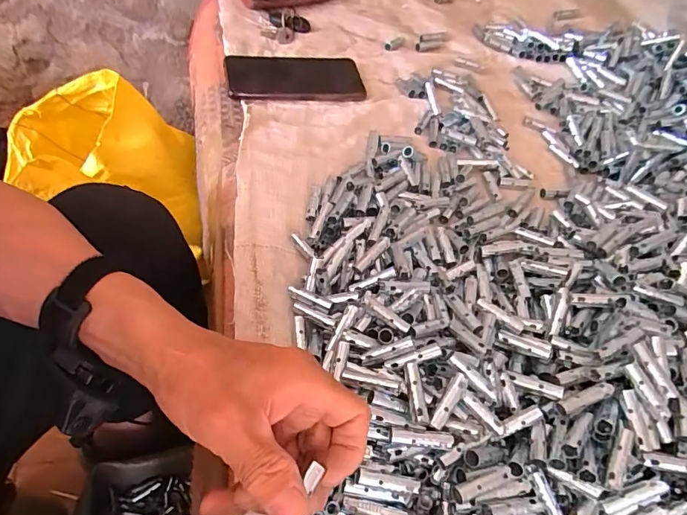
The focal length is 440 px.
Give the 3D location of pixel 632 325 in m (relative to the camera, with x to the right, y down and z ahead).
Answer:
(0.218, 0.053, 0.349)

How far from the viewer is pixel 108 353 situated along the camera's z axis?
248mm

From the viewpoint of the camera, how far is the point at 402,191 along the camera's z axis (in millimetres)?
462

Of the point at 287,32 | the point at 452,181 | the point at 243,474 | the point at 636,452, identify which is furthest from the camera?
the point at 287,32

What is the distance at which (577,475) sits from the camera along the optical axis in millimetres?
284

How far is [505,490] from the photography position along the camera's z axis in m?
0.277

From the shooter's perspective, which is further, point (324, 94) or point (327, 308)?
point (324, 94)

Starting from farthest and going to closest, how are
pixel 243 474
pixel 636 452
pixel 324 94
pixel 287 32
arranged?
pixel 287 32 → pixel 324 94 → pixel 636 452 → pixel 243 474

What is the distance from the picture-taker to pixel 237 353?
0.732 ft

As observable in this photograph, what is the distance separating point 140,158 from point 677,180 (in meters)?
0.635

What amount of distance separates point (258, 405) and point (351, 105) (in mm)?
426

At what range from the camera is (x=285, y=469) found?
203mm

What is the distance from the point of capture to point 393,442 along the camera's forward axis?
0.924 feet

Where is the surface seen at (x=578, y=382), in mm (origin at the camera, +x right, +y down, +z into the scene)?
(173, 94, 334)

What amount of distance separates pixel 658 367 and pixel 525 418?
0.099 metres

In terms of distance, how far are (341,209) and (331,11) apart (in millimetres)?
403

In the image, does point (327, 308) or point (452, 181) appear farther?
point (452, 181)

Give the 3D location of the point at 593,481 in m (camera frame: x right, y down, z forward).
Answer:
(0.155, 0.141, 0.277)

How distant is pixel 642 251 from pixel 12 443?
58.5cm

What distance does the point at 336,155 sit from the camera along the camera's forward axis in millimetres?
475

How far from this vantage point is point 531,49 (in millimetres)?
678

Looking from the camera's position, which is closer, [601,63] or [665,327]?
[665,327]

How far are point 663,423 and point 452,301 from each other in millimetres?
165
